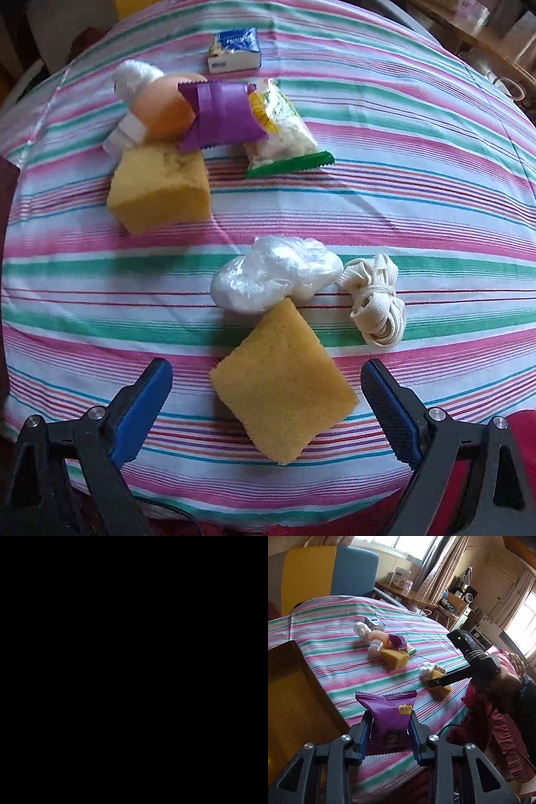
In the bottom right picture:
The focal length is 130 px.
<question>How far into the scene is the point at [475, 611], counting from the camera? A rough figure will do. Spell it out.</question>
<answer>Two hundred thirty centimetres.</answer>
<question>If you stretched a string from the purple snack packet near [390, 717] straight to the counter near [333, 668], how long would it be? A rough figure will do. Spell it out.</question>
<answer>Twenty-three centimetres.</answer>
<question>Find the distance between the point at [475, 611] and the point at [436, 748]. A rough figure will do. Spell it out.</question>
<answer>Three hundred eleven centimetres.</answer>
<question>Does the purple snack packet near [390, 717] fall at a range of less than 20 centimetres from the camera?</question>
<answer>Yes.</answer>
<question>I'd like the distance from the camera to the counter near [333, 668]. A rough figure will do. Spell it out.</question>
<answer>Twenty-seven centimetres.</answer>
<question>depth of the point at [322, 580]
A rough figure will do. Spell it out.</question>
<answer>Fifty-nine centimetres.</answer>
